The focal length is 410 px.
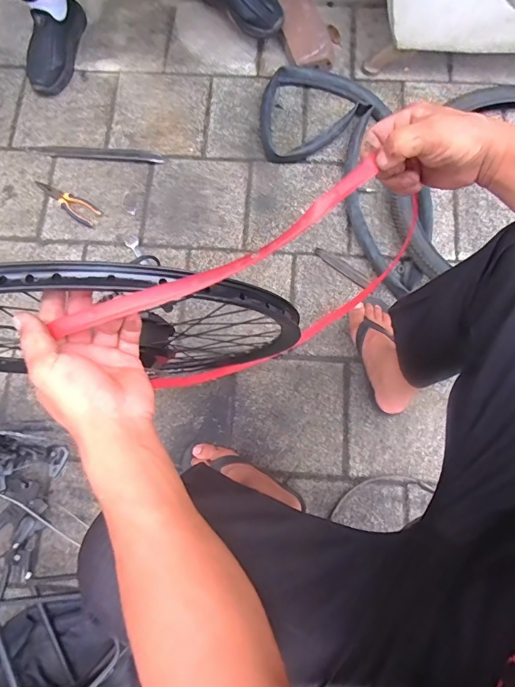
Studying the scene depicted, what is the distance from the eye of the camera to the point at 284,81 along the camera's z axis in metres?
1.032

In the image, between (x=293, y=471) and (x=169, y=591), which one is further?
(x=293, y=471)

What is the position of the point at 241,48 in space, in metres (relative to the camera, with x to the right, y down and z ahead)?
(-0.041, -0.753, 1.055)

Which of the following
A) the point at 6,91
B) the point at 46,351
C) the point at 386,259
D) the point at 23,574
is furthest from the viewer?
the point at 6,91

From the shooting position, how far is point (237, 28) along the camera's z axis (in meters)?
1.053

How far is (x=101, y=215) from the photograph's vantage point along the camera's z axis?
0.987m

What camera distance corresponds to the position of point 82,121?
104.1 centimetres

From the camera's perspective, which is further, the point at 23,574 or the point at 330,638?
the point at 23,574

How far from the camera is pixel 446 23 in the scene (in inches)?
35.43

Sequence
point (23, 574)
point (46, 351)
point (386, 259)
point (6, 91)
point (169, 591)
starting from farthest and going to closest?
point (6, 91), point (386, 259), point (23, 574), point (46, 351), point (169, 591)

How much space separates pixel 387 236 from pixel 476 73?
0.500m

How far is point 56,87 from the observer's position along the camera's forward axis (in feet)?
3.333

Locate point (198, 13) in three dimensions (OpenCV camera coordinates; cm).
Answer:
(-15.4, -85.3, 107.0)

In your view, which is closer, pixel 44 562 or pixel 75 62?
pixel 44 562

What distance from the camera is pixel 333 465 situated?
866mm

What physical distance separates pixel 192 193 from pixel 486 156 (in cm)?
73.8

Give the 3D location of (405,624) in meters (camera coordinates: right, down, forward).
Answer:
(0.131, 0.250, 0.368)

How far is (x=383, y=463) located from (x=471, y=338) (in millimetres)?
461

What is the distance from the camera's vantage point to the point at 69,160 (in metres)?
1.018

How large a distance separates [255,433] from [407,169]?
23.70 inches

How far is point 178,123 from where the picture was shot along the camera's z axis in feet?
3.376

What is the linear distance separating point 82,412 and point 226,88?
1008 mm

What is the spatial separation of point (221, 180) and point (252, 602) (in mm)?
909
